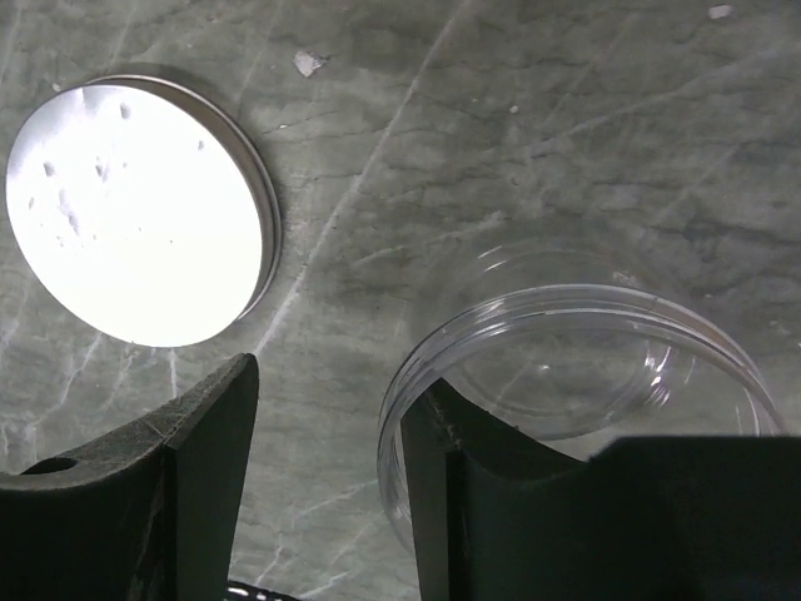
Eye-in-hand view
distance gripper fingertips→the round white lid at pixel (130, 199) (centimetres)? About 7.5cm.
